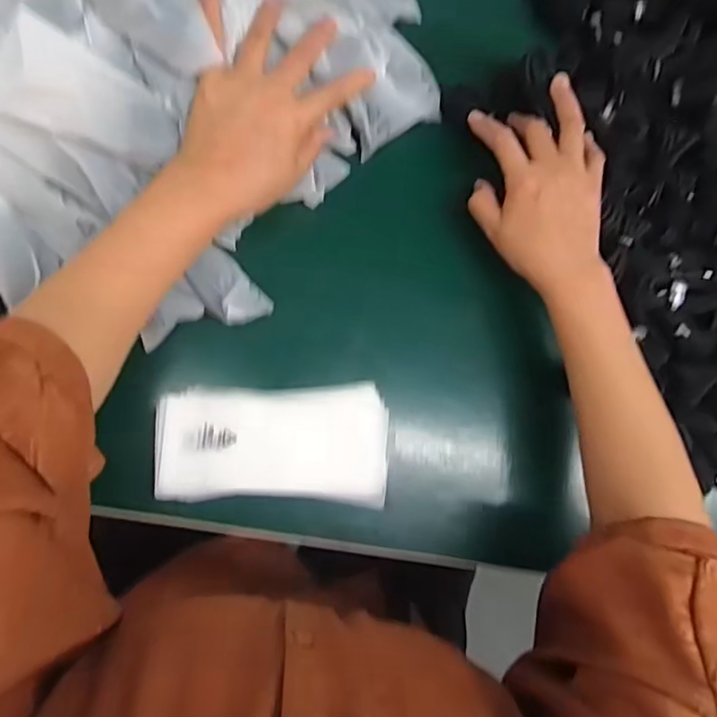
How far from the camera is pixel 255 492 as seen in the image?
17.51 inches

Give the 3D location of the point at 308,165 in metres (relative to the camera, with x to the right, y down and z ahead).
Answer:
(-0.038, -0.147, 0.428)

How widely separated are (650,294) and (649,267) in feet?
0.085

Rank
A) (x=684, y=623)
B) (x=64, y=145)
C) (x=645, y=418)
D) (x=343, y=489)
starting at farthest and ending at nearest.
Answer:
(x=343, y=489), (x=645, y=418), (x=64, y=145), (x=684, y=623)

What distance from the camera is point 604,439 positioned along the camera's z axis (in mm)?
406

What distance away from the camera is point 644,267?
474mm

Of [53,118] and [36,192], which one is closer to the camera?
[53,118]

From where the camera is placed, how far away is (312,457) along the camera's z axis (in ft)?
1.483

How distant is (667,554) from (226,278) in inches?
13.60

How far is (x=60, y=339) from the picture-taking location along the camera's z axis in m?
0.325

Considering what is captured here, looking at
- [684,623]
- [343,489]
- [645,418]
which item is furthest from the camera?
[343,489]

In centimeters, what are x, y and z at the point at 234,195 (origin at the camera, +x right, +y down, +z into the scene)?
(-8.7, -11.4, 39.3)

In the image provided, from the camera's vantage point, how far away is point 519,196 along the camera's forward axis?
1.425 ft

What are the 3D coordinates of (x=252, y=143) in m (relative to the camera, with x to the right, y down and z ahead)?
(-0.072, -0.147, 0.384)

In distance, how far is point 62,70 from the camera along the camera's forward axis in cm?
31.5

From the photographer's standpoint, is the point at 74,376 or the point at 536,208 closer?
the point at 74,376

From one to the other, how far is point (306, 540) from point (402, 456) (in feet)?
0.349

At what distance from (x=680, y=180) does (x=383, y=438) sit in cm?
34.1

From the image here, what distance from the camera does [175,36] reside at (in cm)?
35.5

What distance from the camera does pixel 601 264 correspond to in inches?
16.75

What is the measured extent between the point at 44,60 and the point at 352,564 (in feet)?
1.478

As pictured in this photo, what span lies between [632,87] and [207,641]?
1.749ft

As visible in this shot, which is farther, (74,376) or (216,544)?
(216,544)
